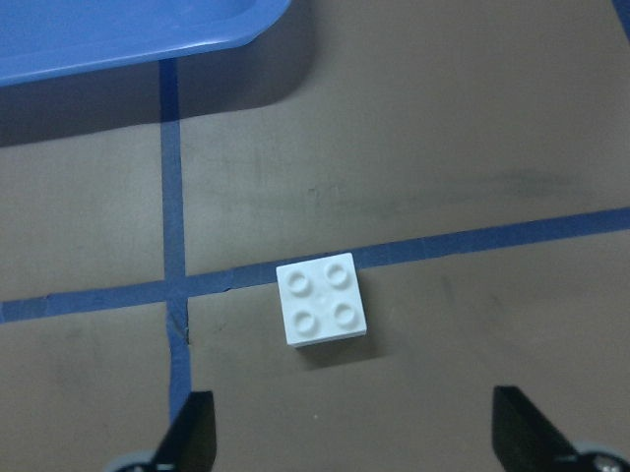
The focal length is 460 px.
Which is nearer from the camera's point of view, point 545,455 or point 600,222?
point 545,455

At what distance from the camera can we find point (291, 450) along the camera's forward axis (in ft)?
0.603

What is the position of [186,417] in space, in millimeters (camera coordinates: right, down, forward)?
(-37, 51, 128)

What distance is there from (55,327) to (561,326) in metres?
0.221

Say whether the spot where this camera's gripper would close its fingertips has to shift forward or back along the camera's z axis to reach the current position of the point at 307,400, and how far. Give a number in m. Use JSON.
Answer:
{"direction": "forward", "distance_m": 0.029}

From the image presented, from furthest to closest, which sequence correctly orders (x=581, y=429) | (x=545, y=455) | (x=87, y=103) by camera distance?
(x=87, y=103)
(x=581, y=429)
(x=545, y=455)

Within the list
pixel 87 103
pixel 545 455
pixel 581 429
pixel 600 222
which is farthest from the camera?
pixel 87 103

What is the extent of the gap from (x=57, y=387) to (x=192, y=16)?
203 millimetres

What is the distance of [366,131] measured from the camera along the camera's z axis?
0.224 metres

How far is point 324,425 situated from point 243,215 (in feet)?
0.326

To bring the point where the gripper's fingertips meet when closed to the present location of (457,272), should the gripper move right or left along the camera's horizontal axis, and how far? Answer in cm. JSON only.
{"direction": "right", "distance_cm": 4.9}

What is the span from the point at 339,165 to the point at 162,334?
11.2 centimetres

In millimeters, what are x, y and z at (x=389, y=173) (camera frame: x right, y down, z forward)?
(34, -30, 217)

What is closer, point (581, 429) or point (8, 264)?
point (581, 429)

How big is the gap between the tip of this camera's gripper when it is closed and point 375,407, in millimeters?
31

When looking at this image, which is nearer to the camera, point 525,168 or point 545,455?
point 545,455

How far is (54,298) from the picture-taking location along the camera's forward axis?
8.38 inches

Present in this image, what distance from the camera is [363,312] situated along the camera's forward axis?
0.650 feet

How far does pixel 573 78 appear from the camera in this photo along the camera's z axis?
0.730 ft

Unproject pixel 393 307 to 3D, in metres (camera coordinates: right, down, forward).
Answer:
(0.033, 0.031, 0.198)

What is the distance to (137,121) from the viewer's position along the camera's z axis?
0.238 meters

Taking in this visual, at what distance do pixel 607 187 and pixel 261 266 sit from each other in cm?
16.0

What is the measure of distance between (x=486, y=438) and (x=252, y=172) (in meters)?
0.154

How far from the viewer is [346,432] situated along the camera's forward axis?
184 millimetres

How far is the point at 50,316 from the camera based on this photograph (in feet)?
0.691

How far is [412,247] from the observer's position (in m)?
0.205

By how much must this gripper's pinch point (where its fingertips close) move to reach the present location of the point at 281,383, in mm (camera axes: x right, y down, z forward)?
(-27, 4, 32)
